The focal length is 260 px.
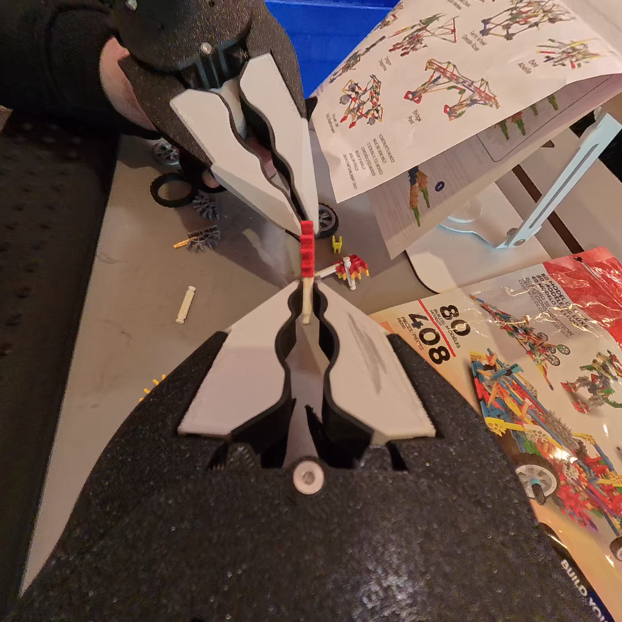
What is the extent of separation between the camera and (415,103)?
0.14 m

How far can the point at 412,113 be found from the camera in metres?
0.14

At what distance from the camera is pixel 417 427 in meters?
0.07

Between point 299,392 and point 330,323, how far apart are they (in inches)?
4.57

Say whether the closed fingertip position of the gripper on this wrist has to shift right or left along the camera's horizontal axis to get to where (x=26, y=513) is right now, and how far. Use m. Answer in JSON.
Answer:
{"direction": "left", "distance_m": 0.160}

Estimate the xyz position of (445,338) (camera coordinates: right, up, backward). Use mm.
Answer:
(117, -24, -227)

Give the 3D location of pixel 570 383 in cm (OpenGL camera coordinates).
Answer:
(22.1, -6.1, -22.2)

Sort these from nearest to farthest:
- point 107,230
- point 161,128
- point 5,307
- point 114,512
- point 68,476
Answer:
1. point 114,512
2. point 161,128
3. point 68,476
4. point 5,307
5. point 107,230

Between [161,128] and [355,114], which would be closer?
[161,128]

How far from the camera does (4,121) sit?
27.0 centimetres

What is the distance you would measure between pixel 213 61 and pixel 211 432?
190 mm

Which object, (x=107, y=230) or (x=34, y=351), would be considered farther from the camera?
(x=107, y=230)

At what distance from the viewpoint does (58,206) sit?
0.22 meters

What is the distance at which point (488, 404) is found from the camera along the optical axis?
205 mm

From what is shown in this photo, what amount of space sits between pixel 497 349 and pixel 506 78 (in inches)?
7.69

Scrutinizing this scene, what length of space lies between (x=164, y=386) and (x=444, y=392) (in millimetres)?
80

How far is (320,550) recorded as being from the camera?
4.2 centimetres

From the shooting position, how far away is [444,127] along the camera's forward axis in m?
0.13

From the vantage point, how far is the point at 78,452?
16.7 centimetres

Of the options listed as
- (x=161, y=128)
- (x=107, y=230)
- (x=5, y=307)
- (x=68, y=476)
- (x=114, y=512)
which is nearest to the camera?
(x=114, y=512)

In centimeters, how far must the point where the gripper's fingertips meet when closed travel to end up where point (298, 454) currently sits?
11.8

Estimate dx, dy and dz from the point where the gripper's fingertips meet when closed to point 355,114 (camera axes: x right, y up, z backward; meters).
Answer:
(0.028, 0.110, -0.014)

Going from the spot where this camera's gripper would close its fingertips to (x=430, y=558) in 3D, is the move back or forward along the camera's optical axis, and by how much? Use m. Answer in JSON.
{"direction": "back", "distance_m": 0.111}

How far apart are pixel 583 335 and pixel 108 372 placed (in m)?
0.41

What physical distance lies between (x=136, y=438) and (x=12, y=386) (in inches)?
6.94

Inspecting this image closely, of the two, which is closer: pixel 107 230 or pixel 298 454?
pixel 298 454

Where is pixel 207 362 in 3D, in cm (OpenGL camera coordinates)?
(-3.3, -1.6, -8.3)
